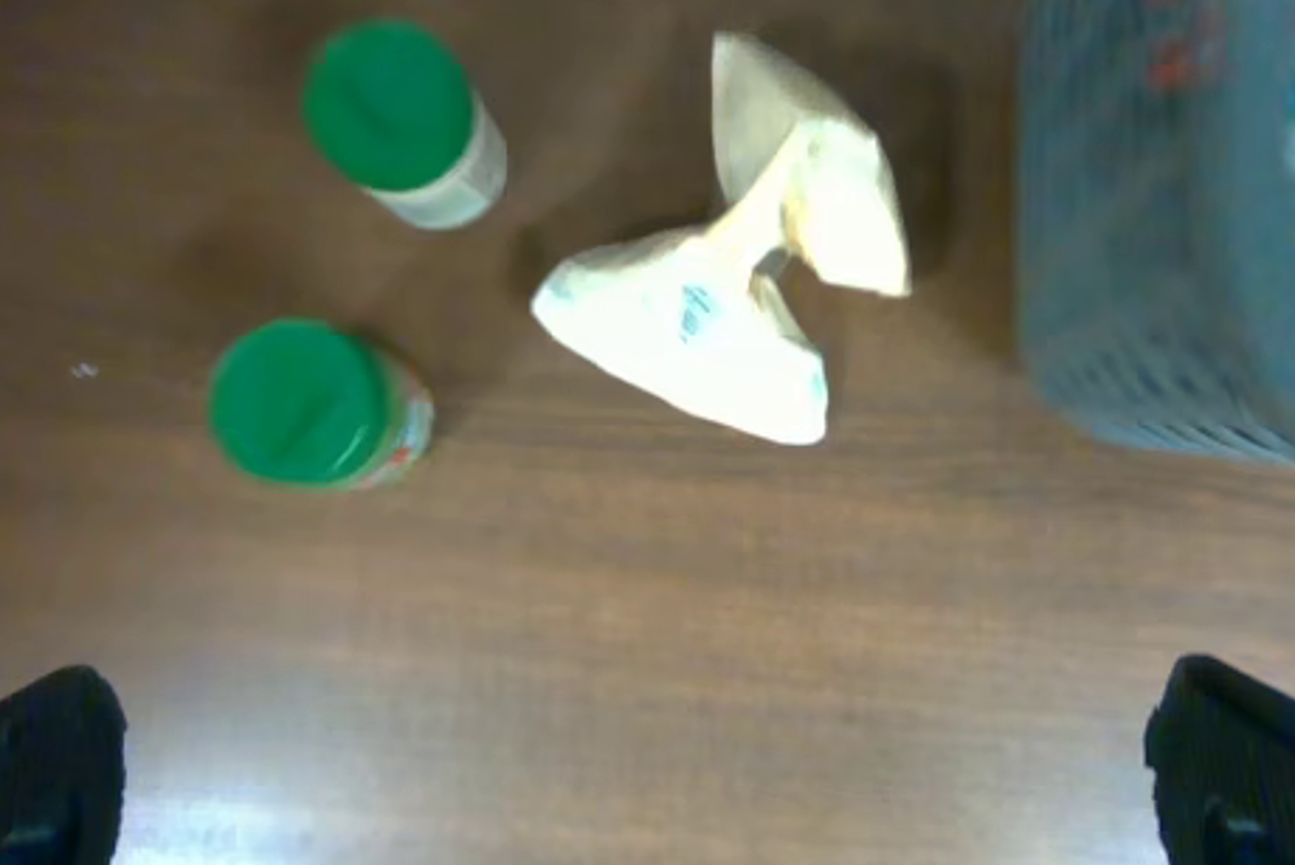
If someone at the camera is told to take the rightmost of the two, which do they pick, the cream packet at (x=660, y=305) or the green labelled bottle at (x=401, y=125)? the cream packet
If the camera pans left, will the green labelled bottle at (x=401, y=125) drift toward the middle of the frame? yes
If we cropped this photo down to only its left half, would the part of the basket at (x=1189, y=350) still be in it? no
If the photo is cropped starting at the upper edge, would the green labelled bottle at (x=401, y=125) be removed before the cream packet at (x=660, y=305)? yes
